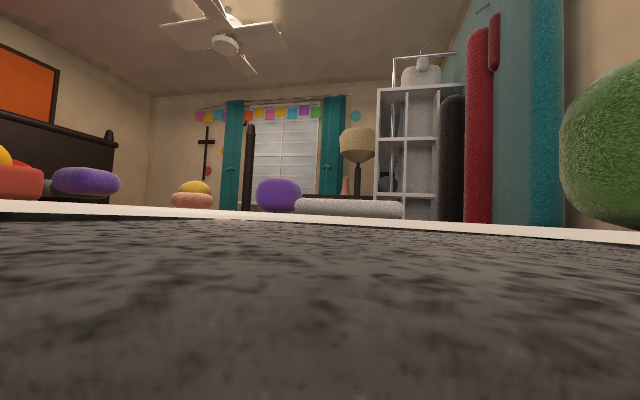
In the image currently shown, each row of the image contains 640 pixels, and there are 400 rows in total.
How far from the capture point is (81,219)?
0.682 meters

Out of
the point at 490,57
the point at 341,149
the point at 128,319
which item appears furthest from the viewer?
the point at 341,149

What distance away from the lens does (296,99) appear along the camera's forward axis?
4.312m

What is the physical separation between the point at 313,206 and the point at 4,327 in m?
0.768

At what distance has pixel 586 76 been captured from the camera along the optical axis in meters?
0.966

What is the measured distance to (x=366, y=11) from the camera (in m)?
2.678

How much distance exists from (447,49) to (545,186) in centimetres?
300.0

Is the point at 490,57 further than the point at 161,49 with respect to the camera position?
No

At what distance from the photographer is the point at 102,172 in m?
2.375

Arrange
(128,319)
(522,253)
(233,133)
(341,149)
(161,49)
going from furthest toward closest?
(233,133) > (161,49) > (341,149) > (522,253) > (128,319)

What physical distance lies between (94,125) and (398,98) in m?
4.744

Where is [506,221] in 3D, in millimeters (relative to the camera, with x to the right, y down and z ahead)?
(909, 105, 1213)

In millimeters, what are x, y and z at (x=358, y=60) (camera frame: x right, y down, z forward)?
(545, -1974, 3523)

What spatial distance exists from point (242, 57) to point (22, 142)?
254.6 centimetres

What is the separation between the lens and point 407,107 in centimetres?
200.7

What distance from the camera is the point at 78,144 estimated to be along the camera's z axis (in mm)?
3176

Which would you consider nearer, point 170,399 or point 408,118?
point 170,399

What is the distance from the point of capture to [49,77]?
3398 millimetres

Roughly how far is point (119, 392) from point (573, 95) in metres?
1.541

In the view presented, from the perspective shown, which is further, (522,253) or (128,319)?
(522,253)

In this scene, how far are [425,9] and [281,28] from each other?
1.615m

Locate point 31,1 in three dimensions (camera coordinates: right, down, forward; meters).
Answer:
(-3.217, -2.213, 2.776)

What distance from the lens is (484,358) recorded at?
0.094 meters
